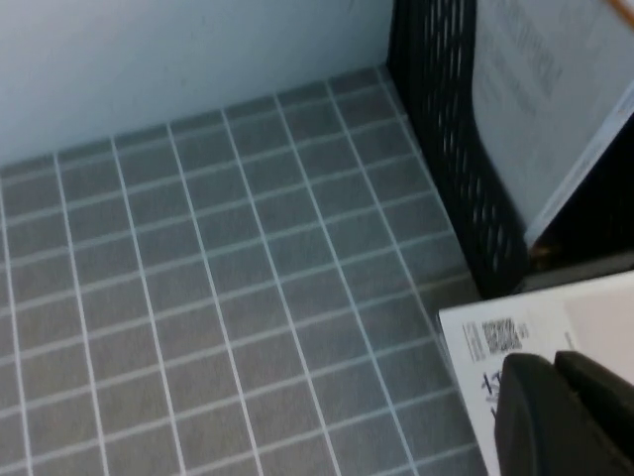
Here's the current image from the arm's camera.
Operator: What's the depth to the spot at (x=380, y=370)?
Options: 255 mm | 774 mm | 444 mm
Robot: 444 mm
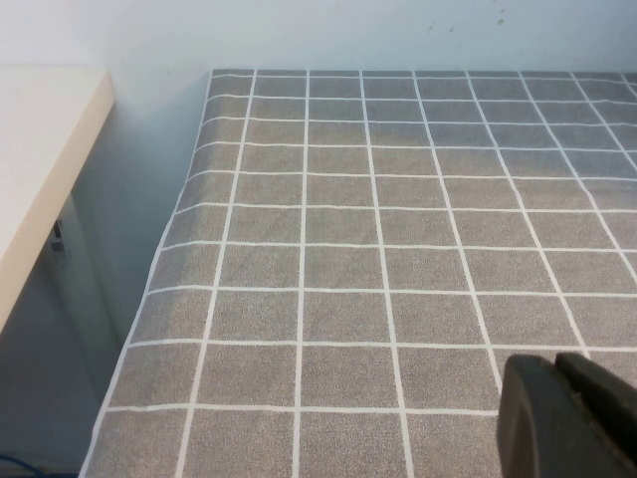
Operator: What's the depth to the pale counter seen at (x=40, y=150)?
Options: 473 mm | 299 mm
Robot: 473 mm
